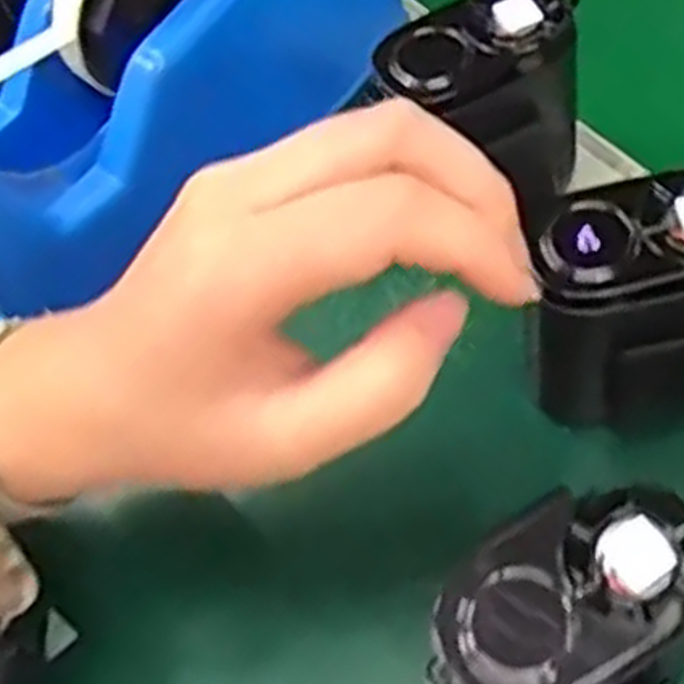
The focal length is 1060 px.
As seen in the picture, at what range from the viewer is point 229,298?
0.723 ft

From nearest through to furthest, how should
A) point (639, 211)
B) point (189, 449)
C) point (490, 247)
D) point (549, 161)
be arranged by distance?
point (490, 247), point (189, 449), point (639, 211), point (549, 161)

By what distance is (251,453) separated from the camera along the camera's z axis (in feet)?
0.781

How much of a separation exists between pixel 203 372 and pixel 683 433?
181mm

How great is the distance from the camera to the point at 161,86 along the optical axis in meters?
0.360

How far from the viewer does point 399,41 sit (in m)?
0.329

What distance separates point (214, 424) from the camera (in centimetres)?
23.6

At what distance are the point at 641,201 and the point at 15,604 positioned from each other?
7.62 inches

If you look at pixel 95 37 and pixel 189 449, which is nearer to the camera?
pixel 189 449

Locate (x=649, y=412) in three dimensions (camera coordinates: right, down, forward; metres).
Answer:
(0.099, 0.023, 0.336)

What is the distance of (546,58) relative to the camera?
32.3cm

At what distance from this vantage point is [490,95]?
0.324m

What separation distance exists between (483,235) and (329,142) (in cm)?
3.8

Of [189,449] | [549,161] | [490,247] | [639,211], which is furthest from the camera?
[549,161]

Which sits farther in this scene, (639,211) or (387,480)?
(387,480)

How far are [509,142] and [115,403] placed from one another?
0.519ft

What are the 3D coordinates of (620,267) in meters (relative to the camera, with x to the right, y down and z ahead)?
(0.074, -0.020, 0.276)

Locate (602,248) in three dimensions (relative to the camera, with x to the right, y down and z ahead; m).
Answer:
(0.070, -0.025, 0.279)

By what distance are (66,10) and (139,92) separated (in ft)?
0.111

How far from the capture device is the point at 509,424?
1.213 ft

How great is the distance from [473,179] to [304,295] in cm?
4.5

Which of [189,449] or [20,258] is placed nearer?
[189,449]

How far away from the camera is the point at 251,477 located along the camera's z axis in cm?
24.3
